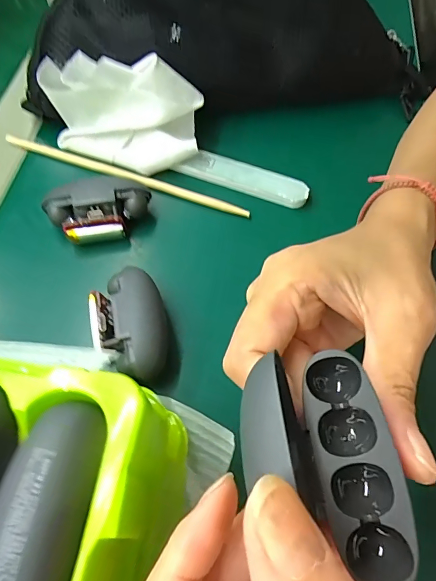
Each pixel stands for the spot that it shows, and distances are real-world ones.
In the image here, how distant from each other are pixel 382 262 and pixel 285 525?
0.360 ft

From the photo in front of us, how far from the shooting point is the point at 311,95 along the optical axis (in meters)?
0.31

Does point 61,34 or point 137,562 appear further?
point 61,34

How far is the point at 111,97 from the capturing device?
0.27 meters

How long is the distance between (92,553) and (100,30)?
0.966ft

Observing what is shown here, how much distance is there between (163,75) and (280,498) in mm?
262

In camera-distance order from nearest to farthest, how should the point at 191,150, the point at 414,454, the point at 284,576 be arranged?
the point at 284,576
the point at 414,454
the point at 191,150

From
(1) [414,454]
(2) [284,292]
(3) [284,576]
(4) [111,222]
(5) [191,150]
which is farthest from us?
(5) [191,150]

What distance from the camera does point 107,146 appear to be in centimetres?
28.3

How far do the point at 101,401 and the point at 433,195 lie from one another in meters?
0.19

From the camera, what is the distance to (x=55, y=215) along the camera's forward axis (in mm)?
247

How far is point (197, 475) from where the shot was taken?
0.18 meters

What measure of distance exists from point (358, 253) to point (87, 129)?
21.7 centimetres

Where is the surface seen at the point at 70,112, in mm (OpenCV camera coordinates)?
(-103, -124, 275)

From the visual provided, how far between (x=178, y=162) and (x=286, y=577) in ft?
0.82

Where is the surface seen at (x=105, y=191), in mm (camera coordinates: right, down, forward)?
(-70, -61, 244)

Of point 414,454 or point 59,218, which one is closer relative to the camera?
point 414,454

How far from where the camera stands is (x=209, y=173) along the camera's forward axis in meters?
0.28

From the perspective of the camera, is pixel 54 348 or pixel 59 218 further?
pixel 59 218

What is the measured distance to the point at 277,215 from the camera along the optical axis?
0.27 m

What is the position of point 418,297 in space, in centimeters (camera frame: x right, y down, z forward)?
(7.6, 0.3, 15.0)

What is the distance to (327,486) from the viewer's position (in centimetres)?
11.6

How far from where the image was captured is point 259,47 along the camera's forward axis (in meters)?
0.29
